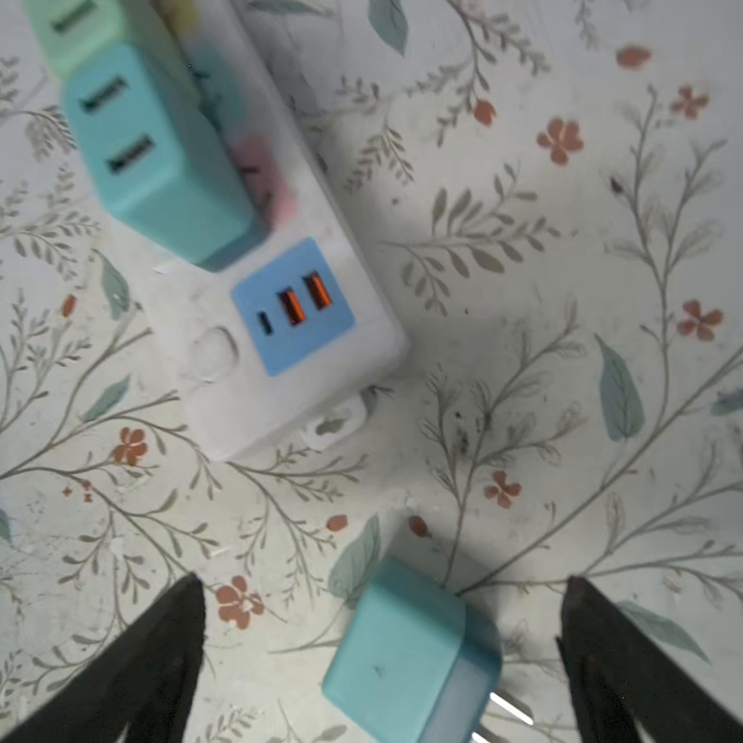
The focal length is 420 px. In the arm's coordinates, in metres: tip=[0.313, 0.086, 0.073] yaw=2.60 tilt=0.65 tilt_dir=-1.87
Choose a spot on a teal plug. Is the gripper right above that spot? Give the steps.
Teal plug: pixel (410, 650)
Going straight down, the gripper lands at: (408, 534)
Offset right in the image ≈ 0.003 m
Offset up in the image ≈ -0.025 m
Image right, in the arm's axes = (cos(yaw), sin(yaw)) = (cos(2.60), sin(2.60)) = (-0.857, 0.516)
Image up, in the arm's axes = (-sin(yaw), cos(yaw)) = (-0.516, -0.857)
Move = offset right × image right + offset up × image up = 0.003 × (-0.857, 0.516) + (-0.025) × (-0.516, -0.857) = (0.010, 0.023) m
Goal = tip + move = (0.313, 0.086) + (0.010, 0.023) = (0.323, 0.109) m
Length of the move = √(0.010² + 0.023²) = 0.025 m
Lined up (within 0.02 m)? 0.025 ≥ 0.02, so no
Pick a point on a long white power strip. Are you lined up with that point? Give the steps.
Long white power strip: pixel (222, 361)
Going straight down, the gripper lands at: (408, 534)
Offset right in the image ≈ -0.058 m
Offset up in the image ≈ 0.057 m
Image right, in the arm's axes = (cos(yaw), sin(yaw)) = (cos(2.60), sin(2.60)) = (-0.857, 0.516)
Image up, in the arm's axes = (-sin(yaw), cos(yaw)) = (-0.516, -0.857)
Move = offset right × image right + offset up × image up = -0.058 × (-0.857, 0.516) + 0.057 × (-0.516, -0.857) = (0.020, -0.079) m
Goal = tip + move = (0.313, 0.086) + (0.020, -0.079) = (0.333, 0.007) m
Length of the move = √(0.020² + (-0.079)²) = 0.081 m
Lined up (within 0.02 m)? 0.081 ≥ 0.02, so no
